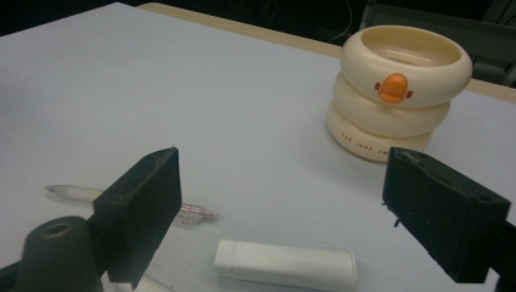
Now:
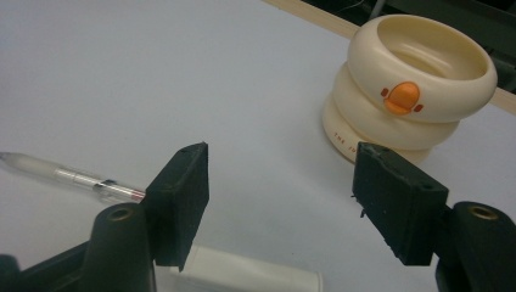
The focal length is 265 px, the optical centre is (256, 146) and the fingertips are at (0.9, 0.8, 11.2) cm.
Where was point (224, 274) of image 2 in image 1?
[264, 260]
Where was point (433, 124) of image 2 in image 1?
[427, 108]
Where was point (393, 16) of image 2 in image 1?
[373, 27]
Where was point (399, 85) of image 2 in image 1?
[389, 78]
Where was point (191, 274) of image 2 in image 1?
[234, 264]
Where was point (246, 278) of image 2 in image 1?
[285, 261]
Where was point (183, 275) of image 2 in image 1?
[226, 265]
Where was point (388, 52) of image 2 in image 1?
[374, 54]
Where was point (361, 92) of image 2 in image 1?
[358, 92]
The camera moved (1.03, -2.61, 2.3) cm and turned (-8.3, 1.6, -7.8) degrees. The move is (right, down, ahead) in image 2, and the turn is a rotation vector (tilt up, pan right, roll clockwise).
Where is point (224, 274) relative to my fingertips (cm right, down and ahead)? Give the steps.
In image 1: (264, 260)
Lens distortion: small
With the camera's turn undone = (264, 260) rotated by (8.3, -1.6, 7.8) degrees = (244, 217)
Parallax in y = 217 - 274 = -57 px
Pixels from centre = 217 - 146 = 71 px
Depth = (focal length * move down - pixels from centre * move ahead) / parallax = (265 * (-2.61) - 71 * 2.3) / (-57) = (-691.65 - 163.3) / (-57) = -854.95 / (-57) = 15.0 cm
Right of the camera = (x - centre x) * depth / focal length = (224 - 256) * 15.0 / 265 = -1.8 cm
Down from the camera = (y - centre y) * depth / focal length = (274 - 146) * 15.0 / 265 = 7.2 cm
From the fingertips = (right, down, depth) - fingertips = (-1.8, 7.2, 15.0) - (0.9, 0.8, 11.2) = (-2.7, 6.4, 3.8) cm
Between the fingers? no
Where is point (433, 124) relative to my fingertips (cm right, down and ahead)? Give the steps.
In image 1: (427, 108)
Lens distortion: small
With the camera's turn undone = (427, 108) rotated by (8.3, -1.6, 7.8) degrees = (427, 93)
Parallax in y = 93 - 124 = -31 px
Pixels from centre = 93 - 146 = -53 px
Depth = (focal length * move down - pixels from centre * move ahead) / parallax = (265 * (-2.61) - (-53) * 2.3) / (-31) = (-691.65 - (-121.9)) / (-31) = -569.75 / (-31) = 18.4 cm
Right of the camera = (x - centre x) * depth / focal length = (433 - 256) * 18.4 / 265 = 12.3 cm
Down from the camera = (y - centre y) * depth / focal length = (124 - 146) * 18.4 / 265 = -1.5 cm
From the fingertips = (right, down, depth) - fingertips = (12.3, -1.5, 18.4) - (0.9, 0.8, 11.2) = (11.4, -2.3, 7.2) cm
Between the fingers? no
